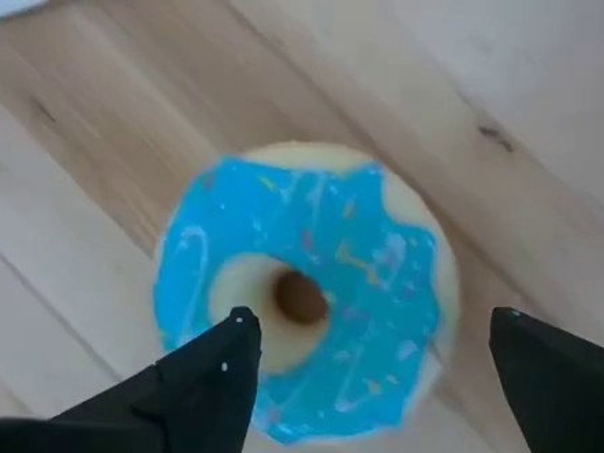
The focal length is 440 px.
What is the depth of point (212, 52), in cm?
12.9
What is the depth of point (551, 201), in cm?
11.7
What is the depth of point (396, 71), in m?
0.119
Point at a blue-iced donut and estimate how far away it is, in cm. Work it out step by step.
Pixel: (298, 206)
Endpoints: (190, 185), (426, 386)
Size in the image = sqrt((426 - 190)^2 + (386 - 185)^2) = 310 px
Actual size: about 7.7 cm
Depth = focal length * actual size / size in the image = 440 * 7.7 / 310 = 10.9 cm
